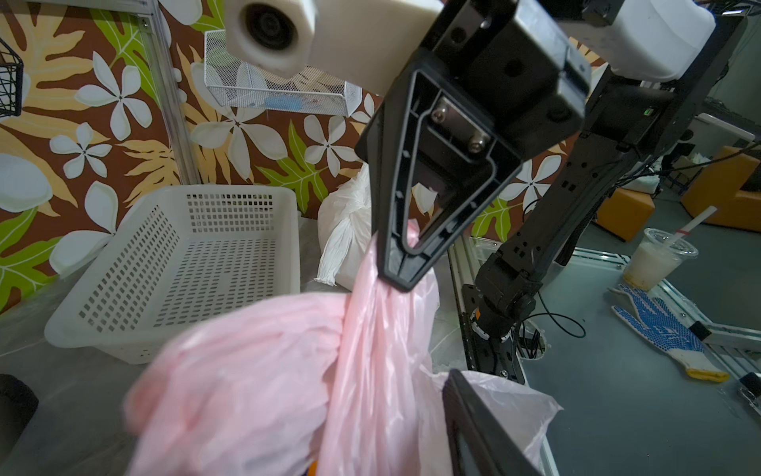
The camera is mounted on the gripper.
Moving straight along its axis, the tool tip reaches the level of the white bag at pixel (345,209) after 0.393m.
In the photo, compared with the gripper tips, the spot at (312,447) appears lower.
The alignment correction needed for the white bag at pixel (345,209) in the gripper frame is 0.061m left and 0.092m down.
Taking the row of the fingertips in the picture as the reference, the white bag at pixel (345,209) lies above it.
